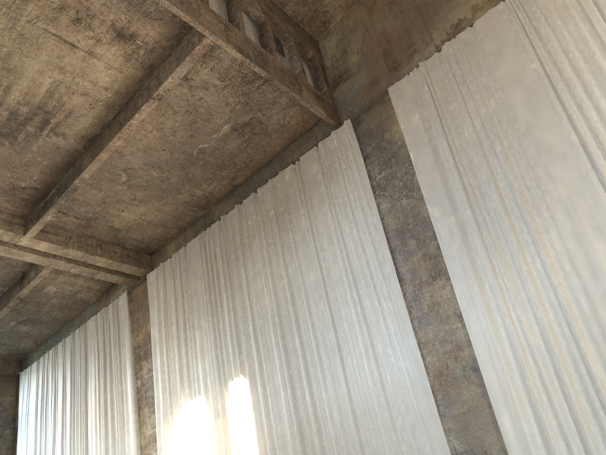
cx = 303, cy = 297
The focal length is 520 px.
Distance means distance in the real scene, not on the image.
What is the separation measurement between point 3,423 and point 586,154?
20.7 metres

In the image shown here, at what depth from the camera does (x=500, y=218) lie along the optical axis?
8.28 m

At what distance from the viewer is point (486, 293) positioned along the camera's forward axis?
8265mm

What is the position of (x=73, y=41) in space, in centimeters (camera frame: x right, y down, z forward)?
(-399, -447, 906)

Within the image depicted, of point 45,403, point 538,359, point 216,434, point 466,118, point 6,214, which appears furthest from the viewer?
point 45,403

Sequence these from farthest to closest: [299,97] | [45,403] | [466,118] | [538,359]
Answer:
[45,403] → [299,97] → [466,118] → [538,359]

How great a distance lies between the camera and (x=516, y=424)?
750cm

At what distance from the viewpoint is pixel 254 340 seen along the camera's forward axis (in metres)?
11.5

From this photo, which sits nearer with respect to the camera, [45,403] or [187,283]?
[187,283]

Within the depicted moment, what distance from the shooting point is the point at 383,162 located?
409 inches

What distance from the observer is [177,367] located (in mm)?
13255

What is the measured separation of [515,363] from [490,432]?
1119mm

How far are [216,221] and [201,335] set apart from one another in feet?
10.1

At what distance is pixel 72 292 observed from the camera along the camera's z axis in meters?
16.7

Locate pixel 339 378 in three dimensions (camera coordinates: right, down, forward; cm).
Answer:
(69, 152, 984)

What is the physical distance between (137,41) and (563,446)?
9.51m

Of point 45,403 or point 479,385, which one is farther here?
point 45,403

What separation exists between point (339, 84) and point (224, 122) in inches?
107

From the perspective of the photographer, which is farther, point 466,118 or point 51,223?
point 51,223

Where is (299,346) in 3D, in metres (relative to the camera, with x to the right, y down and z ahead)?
(-0.07, 1.00, 10.61)

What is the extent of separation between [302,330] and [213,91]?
17.0 ft

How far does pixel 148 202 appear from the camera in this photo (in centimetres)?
1338

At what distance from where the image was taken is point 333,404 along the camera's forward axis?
981 centimetres
